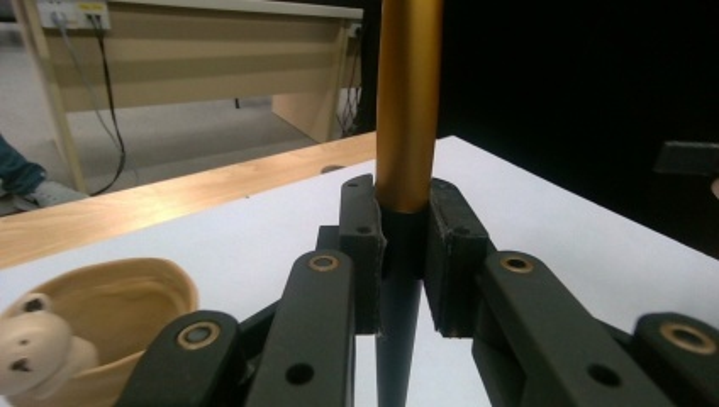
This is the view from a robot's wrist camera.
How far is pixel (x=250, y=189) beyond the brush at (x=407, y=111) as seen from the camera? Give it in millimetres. 358 mm
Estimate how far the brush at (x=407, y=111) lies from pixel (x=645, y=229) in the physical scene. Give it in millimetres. 526 mm
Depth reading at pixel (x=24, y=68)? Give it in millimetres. 2325 mm
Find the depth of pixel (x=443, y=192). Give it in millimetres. 98 mm
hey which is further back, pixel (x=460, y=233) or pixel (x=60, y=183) Pixel (x=60, y=183)
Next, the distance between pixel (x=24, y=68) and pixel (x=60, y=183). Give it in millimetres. 1655 mm
